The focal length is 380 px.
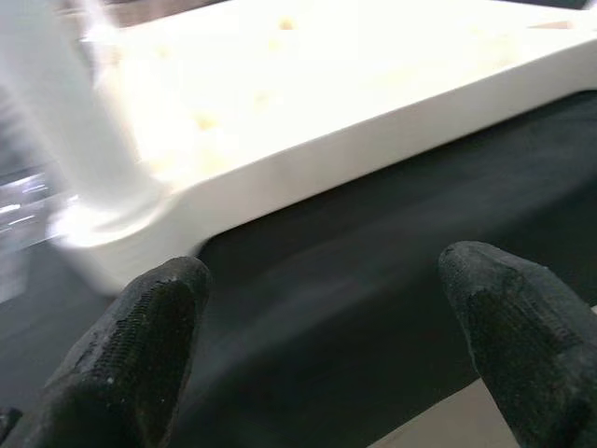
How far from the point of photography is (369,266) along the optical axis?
182 mm

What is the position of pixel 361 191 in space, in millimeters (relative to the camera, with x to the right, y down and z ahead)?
(36, -18, 225)

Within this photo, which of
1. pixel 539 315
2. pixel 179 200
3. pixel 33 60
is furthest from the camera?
pixel 179 200

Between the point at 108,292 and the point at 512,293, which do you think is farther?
the point at 108,292

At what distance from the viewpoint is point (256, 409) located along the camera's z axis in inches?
6.71

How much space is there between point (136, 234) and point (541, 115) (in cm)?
27.4

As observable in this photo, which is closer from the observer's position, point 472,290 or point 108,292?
point 472,290

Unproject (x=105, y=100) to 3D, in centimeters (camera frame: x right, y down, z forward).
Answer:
(-7.7, -4.8, 14.9)

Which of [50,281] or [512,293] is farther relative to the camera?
[50,281]

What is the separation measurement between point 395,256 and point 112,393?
0.148 metres

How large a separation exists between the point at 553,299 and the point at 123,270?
0.571 ft

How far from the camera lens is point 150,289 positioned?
0.249 feet

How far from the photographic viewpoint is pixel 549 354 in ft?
0.204

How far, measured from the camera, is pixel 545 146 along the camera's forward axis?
23.7 cm

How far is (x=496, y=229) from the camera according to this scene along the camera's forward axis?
19.5 centimetres

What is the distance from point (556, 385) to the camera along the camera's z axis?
60 millimetres

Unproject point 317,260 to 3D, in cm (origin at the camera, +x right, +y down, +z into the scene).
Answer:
(0.8, 1.9, 18.8)

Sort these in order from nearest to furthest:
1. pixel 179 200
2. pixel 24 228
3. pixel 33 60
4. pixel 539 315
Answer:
pixel 539 315 < pixel 33 60 < pixel 179 200 < pixel 24 228

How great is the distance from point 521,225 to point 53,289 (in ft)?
0.796

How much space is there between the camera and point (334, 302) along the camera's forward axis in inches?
6.83

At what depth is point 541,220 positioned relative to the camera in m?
0.203

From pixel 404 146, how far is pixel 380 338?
0.116 meters

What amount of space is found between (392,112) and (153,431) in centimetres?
19.9
